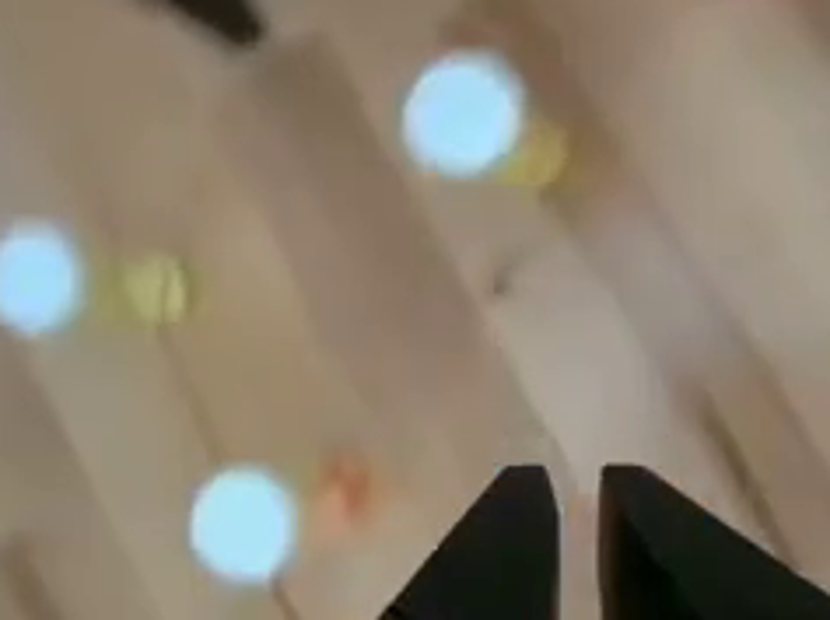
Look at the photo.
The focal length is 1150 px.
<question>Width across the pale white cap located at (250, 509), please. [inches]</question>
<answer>About 1.0 in</answer>
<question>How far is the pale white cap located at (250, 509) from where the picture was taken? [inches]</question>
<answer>About 10.7 in</answer>
